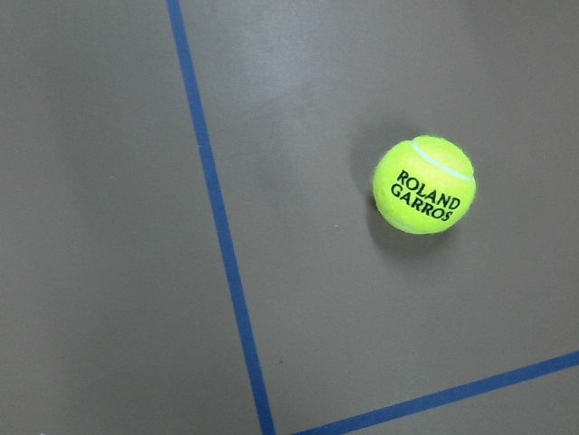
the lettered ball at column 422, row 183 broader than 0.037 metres Yes
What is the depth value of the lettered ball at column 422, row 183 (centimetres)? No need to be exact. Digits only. 27
